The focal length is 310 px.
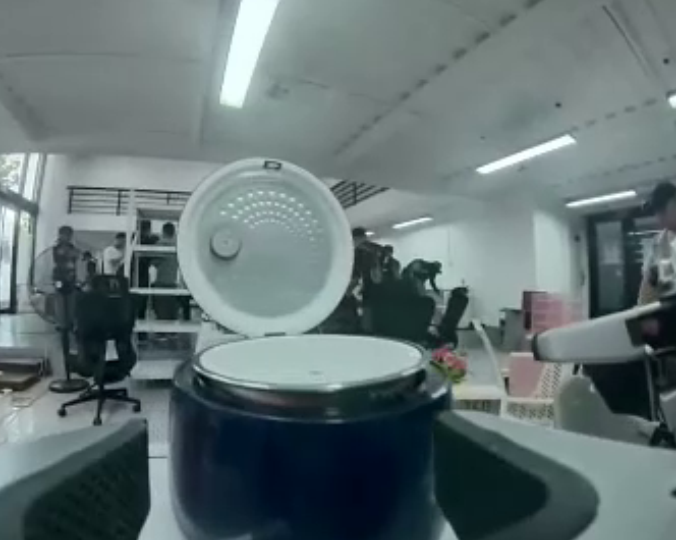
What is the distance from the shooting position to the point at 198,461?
18.7cm

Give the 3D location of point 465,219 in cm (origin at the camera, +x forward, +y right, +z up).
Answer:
(526.5, 224.9, 89.3)

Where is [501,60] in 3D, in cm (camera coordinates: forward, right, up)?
(212.3, 137.9, 170.4)

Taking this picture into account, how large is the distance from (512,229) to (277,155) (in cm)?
399.7

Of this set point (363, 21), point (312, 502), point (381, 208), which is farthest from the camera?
point (381, 208)

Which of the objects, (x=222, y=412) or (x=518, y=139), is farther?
(x=518, y=139)

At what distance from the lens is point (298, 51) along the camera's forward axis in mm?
2067

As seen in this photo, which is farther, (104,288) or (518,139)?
(518,139)

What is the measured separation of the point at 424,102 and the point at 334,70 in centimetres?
101.5

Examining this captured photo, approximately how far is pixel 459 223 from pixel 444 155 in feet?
5.280

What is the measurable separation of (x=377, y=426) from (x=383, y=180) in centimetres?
505.0

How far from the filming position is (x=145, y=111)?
2.475 m

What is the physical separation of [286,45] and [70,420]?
331.6cm

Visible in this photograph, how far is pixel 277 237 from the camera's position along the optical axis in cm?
45.3

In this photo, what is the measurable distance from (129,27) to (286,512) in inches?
103.10

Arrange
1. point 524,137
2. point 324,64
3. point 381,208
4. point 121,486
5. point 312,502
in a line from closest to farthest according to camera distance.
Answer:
point 121,486, point 312,502, point 324,64, point 524,137, point 381,208

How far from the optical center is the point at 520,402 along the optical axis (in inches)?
49.46

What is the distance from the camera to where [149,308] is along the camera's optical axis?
10.005 ft

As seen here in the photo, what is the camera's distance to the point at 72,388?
7.218 feet

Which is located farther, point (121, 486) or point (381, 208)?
point (381, 208)

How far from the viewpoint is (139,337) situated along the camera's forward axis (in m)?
3.173

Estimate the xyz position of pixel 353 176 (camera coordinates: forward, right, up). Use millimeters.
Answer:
(4709, 253, 1466)

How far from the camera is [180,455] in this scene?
0.201m
